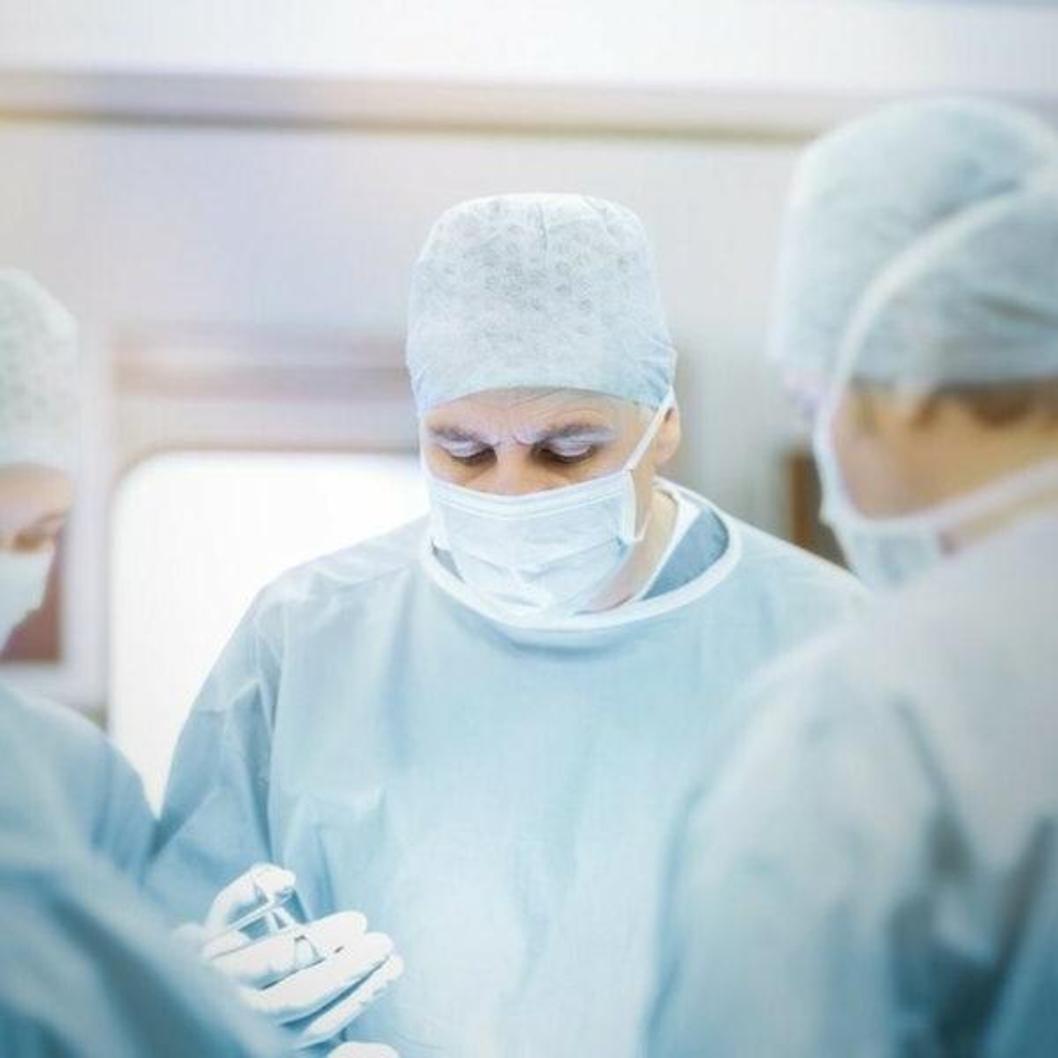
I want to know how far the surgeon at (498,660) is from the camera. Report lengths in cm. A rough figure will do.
183 cm.

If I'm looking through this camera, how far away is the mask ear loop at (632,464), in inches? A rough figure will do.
71 in.

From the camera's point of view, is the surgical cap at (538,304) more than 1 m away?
Yes.

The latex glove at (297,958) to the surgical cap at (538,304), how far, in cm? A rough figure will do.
54 cm.

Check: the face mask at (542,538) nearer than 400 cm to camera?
Yes.

